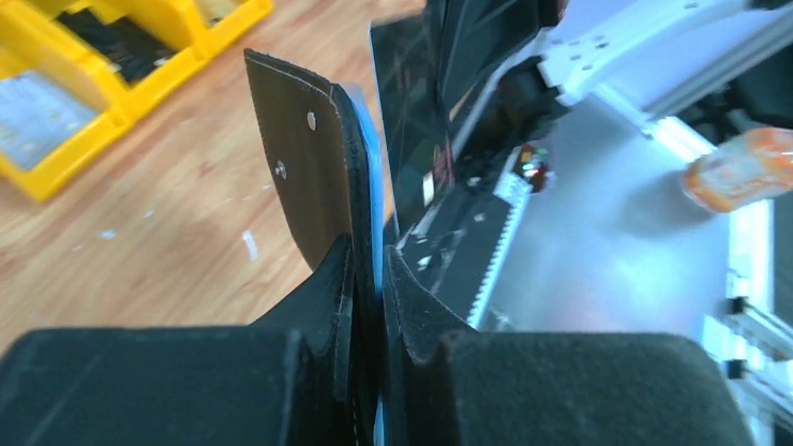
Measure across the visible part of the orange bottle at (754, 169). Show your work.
Real size ≈ 10.9 cm
Edges: (743, 134), (764, 199)
Size in pixels = sqrt((764 - 743)^2 + (199 - 134)^2) = 68 px
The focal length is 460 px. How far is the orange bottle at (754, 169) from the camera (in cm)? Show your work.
Distance = focal length * real size / size in pixels = 460 * 10.9 / 68 = 73.7 cm
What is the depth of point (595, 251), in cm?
66.7
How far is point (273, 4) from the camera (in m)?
0.644
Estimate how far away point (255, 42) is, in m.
0.606
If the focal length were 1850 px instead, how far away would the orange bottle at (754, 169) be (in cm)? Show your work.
Distance = focal length * real size / size in pixels = 1850 * 10.9 / 68 = 296.5 cm
